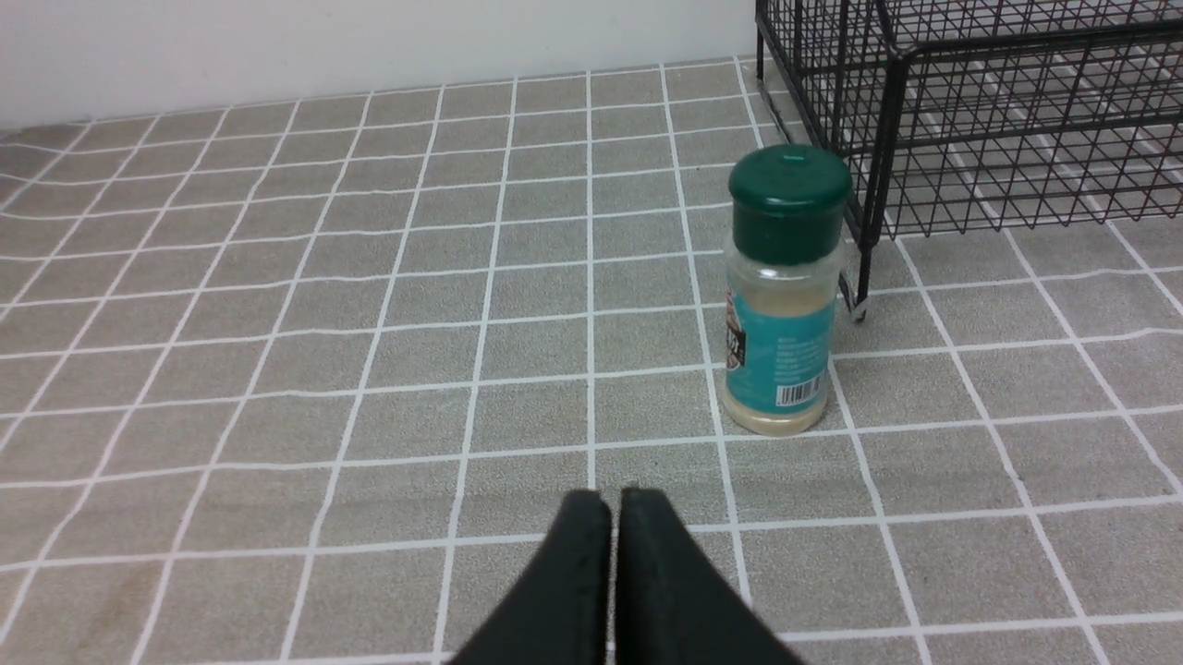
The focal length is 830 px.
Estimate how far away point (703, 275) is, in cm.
38.7
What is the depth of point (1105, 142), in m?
0.445
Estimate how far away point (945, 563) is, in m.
0.267
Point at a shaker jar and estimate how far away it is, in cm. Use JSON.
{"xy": [786, 295], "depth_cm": 26.9}
